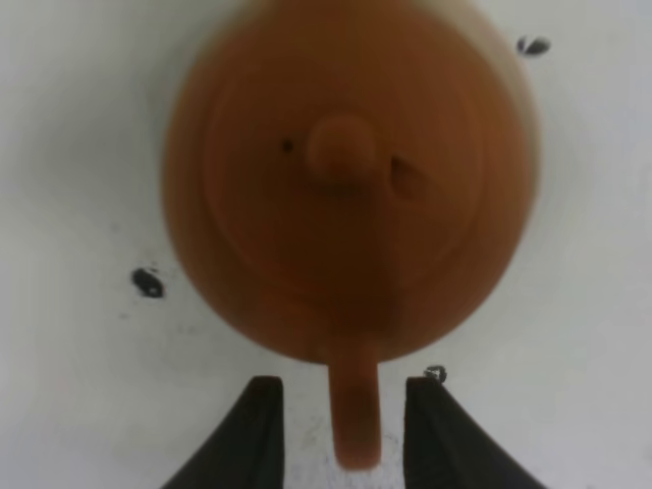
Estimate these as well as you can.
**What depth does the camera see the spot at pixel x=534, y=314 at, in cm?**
19.6

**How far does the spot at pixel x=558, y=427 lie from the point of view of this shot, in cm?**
19.8

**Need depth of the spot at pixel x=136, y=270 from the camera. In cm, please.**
20.3

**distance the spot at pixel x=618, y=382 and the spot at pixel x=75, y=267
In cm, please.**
17.7

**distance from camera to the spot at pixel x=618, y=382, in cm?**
19.5

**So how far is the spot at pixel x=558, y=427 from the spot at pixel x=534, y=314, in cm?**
3.7

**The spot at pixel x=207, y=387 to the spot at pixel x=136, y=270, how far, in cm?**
4.5

